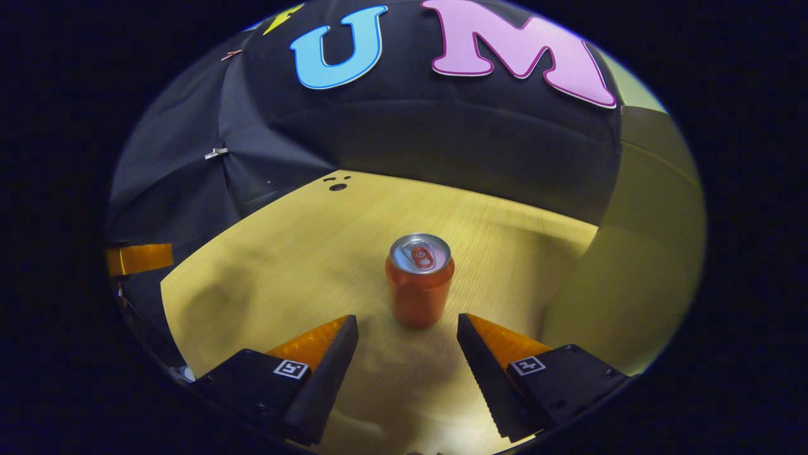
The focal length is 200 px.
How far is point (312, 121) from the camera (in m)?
0.497
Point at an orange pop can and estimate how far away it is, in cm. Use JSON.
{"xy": [419, 264], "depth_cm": 16.0}
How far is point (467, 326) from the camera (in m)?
0.121
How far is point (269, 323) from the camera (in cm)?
21.5
